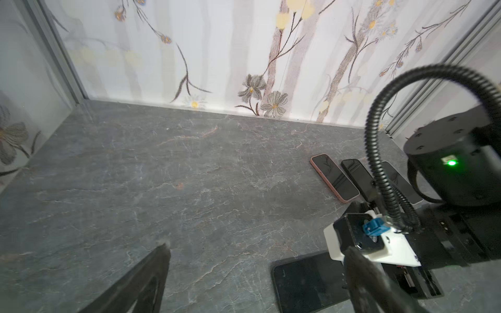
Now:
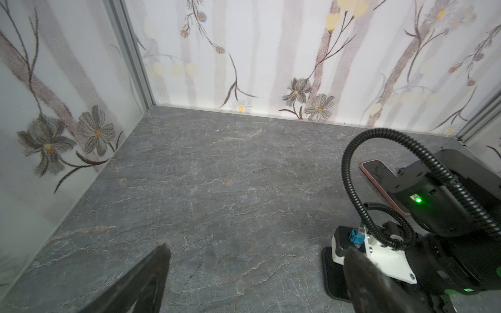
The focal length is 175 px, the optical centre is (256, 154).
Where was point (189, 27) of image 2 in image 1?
[125, 9]
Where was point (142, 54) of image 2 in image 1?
[62, 36]
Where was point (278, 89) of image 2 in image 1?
[233, 85]
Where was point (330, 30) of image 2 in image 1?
[281, 29]
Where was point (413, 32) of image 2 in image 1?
[352, 38]
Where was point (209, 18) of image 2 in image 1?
[149, 1]
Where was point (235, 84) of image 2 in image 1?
[186, 77]
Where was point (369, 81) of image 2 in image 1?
[317, 80]
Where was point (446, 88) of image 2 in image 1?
[378, 89]
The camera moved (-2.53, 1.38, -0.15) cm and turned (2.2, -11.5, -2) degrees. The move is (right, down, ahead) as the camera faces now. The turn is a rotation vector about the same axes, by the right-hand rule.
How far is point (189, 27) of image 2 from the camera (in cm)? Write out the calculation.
Match in image 1: (125, 9)
Lens distortion: small, but non-square pixels can throw off triangulation
Depth by eye ≈ 47.6 cm
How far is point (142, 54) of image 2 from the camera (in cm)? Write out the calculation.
Match in image 1: (62, 36)
Lens distortion: small, but non-square pixels can throw off triangulation
Depth by eye ≈ 51.4 cm
